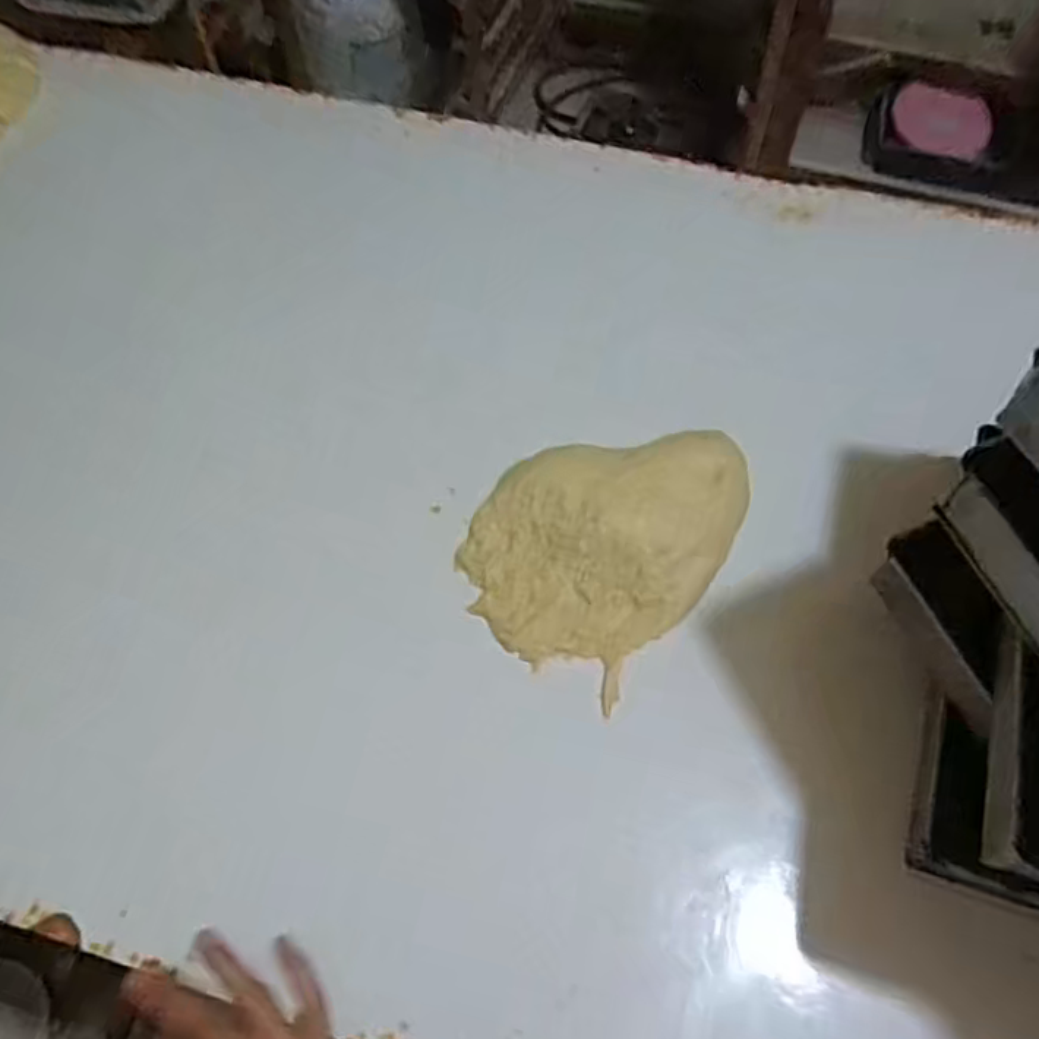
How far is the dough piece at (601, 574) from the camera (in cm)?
80.5
